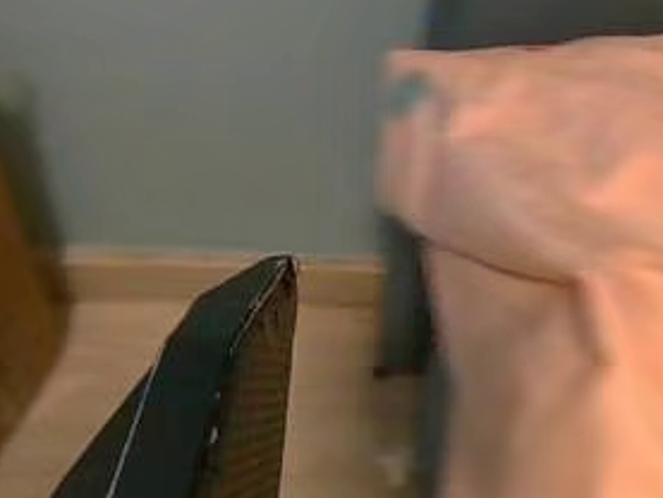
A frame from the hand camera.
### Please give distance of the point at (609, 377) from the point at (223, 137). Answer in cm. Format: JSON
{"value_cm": 51.0}

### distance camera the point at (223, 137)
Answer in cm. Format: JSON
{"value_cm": 80.3}

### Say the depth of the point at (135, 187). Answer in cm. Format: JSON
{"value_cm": 85.6}

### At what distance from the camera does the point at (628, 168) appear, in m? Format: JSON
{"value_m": 0.414}

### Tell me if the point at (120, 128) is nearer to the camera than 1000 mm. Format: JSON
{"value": true}

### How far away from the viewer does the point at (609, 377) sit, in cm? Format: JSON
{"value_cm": 34.8}

